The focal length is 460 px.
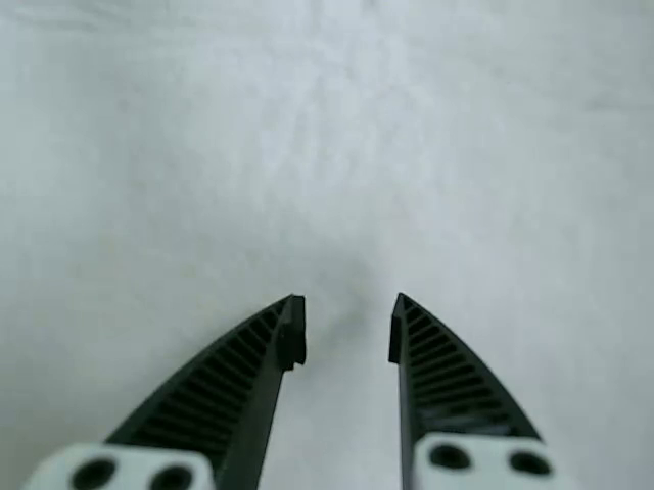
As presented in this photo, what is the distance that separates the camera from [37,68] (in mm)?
171

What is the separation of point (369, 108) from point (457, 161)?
0.043 meters

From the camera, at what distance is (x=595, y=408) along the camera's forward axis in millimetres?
190

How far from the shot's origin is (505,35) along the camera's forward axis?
19.0cm

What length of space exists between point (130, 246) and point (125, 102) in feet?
0.175

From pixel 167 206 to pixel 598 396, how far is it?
0.188 metres

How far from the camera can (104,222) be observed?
0.170m

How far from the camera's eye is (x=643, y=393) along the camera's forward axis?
0.620ft

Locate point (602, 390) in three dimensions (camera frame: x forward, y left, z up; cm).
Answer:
(19.0, -11.3, -6.0)

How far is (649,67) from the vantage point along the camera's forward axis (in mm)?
191

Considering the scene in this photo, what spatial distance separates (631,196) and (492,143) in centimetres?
6.1

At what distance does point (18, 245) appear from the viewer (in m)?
0.171

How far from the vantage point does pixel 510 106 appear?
0.191 metres

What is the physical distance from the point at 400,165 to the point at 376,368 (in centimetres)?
8.1

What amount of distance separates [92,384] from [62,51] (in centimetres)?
12.3

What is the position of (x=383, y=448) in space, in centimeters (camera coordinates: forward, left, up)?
(18.1, -2.2, -8.0)

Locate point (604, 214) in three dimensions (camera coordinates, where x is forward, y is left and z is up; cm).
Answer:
(18.9, -11.3, 1.2)

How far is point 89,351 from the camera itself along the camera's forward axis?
0.169 m
